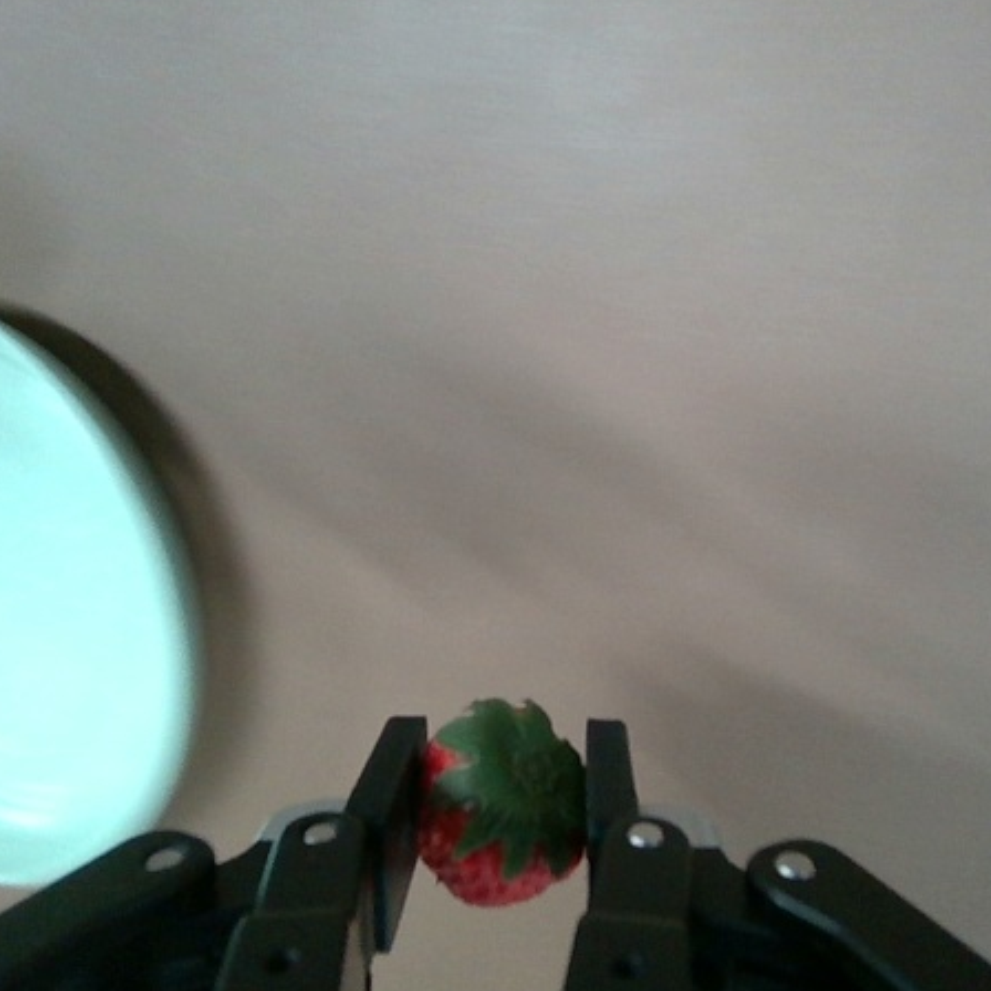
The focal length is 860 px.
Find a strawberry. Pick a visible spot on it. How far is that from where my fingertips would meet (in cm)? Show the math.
Where the fingertips would meet: at (503, 800), depth ≈ 16.4 cm
Strawberry: at (501, 804), depth ≈ 13.5 cm
Forward = object depth - fingertip depth = 13.5 - 16.4 = -2.9 cm
Right of the fingertips ≈ 0.1 cm
Down from the fingertips ≈ -1.0 cm
Distance = √(forward² + right² + down²) = √((-2.9)² + 0.1² + (-1.0)²) = 3.1 cm
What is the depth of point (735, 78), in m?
0.191
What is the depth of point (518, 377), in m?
0.221
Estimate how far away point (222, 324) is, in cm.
24.3
